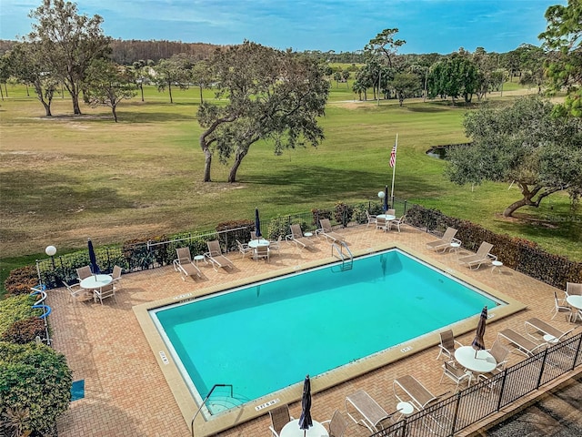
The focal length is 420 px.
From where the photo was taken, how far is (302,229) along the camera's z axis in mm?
20750

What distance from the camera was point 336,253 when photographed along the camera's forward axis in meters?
18.4

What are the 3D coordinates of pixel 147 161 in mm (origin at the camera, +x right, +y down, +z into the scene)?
(-13170, -5226, 38875)

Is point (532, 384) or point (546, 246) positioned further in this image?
point (546, 246)

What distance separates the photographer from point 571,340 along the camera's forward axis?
34.5 feet

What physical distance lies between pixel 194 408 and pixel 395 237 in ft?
43.4

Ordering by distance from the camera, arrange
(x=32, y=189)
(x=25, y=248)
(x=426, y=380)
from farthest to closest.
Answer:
(x=32, y=189), (x=25, y=248), (x=426, y=380)

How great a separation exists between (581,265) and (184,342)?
13765 mm

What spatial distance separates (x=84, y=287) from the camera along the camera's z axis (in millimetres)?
14102

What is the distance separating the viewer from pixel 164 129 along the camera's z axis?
5784cm

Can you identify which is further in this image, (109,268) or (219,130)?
(219,130)

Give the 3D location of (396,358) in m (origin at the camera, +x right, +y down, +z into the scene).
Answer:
(2.89, 3.84, 11.62)

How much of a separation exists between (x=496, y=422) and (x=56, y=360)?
9662 millimetres

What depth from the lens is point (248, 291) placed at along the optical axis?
51.6 ft

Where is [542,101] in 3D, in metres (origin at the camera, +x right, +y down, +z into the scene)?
(12.30, -5.72, 20.69)

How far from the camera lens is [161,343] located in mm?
12281

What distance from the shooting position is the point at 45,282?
49.7 feet

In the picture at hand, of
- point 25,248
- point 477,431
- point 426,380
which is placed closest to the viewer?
point 477,431

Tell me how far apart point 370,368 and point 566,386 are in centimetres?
480

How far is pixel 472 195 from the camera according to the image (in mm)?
28719

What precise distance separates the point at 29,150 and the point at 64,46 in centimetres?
3718

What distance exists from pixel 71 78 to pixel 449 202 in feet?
225

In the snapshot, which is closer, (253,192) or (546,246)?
(546,246)
